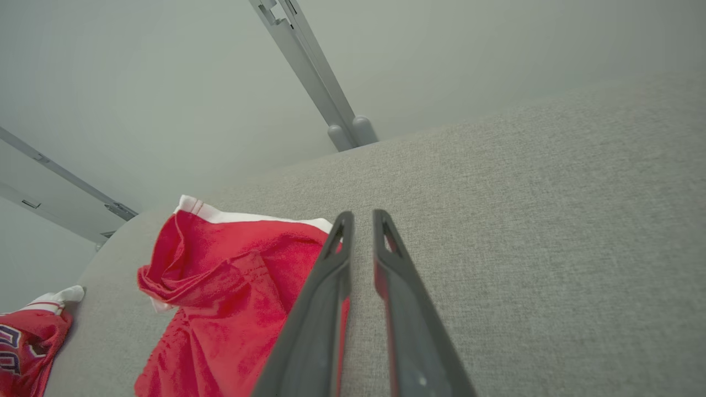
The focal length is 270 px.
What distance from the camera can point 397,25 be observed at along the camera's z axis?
46.0 cm

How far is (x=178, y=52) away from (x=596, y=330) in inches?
29.07

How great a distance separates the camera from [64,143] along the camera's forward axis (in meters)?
0.830

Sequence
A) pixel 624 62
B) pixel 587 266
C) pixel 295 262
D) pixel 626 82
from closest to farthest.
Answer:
pixel 587 266
pixel 295 262
pixel 626 82
pixel 624 62

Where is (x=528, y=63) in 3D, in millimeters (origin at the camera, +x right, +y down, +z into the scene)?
(312, -237, 472)

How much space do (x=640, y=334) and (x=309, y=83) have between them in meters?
0.589

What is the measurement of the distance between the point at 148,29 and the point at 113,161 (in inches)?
22.09

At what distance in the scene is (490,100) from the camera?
535 mm

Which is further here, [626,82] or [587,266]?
[626,82]

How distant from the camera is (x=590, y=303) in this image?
0.140 m

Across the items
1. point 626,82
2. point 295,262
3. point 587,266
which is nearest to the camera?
point 587,266

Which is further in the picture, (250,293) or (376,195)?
(376,195)

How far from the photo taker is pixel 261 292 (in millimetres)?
176

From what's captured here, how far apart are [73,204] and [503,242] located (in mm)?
1368

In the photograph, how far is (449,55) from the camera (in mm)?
486

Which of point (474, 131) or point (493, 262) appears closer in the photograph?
point (493, 262)

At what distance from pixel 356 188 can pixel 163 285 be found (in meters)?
0.182

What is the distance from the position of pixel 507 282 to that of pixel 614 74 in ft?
1.771

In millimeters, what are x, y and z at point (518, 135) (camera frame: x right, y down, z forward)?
(150, -56, 242)

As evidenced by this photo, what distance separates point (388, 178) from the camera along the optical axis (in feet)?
0.897

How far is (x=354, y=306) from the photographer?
0.640 ft

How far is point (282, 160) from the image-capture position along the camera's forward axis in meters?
0.760

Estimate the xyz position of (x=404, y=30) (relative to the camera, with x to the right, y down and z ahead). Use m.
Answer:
(0.091, -0.289, 0.465)
